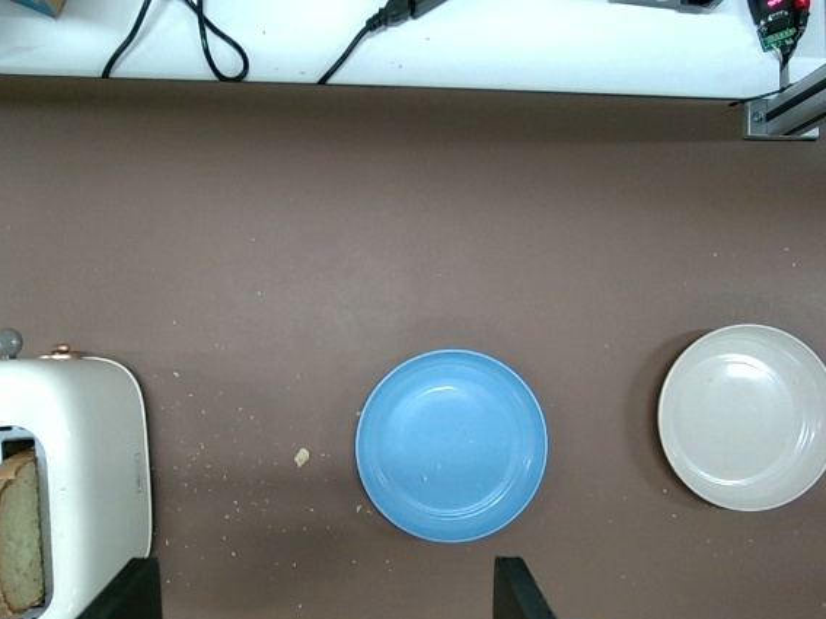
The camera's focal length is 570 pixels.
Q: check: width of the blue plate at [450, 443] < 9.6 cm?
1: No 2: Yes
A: 1
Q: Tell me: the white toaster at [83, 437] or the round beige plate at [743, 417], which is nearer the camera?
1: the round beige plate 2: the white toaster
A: 2
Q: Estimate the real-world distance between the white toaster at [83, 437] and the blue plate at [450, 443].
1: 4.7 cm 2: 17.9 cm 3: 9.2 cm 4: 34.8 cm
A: 4
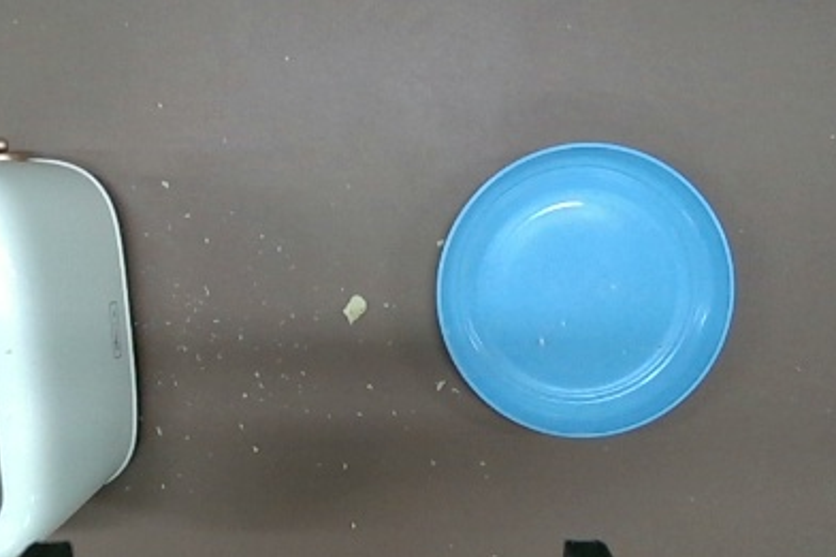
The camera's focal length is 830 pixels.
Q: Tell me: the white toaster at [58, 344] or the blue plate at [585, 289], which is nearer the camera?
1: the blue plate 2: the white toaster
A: 2
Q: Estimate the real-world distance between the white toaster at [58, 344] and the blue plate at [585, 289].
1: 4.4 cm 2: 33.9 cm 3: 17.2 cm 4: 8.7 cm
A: 2
